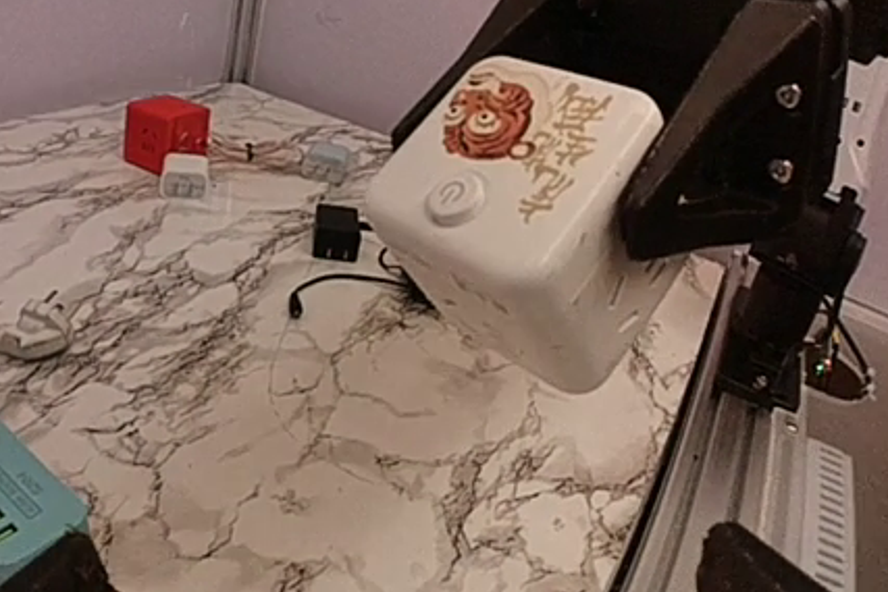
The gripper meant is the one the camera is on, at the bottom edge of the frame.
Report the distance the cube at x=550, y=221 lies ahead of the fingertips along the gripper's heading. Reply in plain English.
In the gripper's forward direction, the gap from the tips to the cube at x=550, y=221 measures 0.063 m.
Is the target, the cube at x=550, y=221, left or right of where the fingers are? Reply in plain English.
Compared with the jaws, the cube at x=550, y=221 is off to the right.
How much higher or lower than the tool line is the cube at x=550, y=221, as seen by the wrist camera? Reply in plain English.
Measured in the wrist cam image, the cube at x=550, y=221's vertical distance from the end effector's aim line is 0.028 m up.
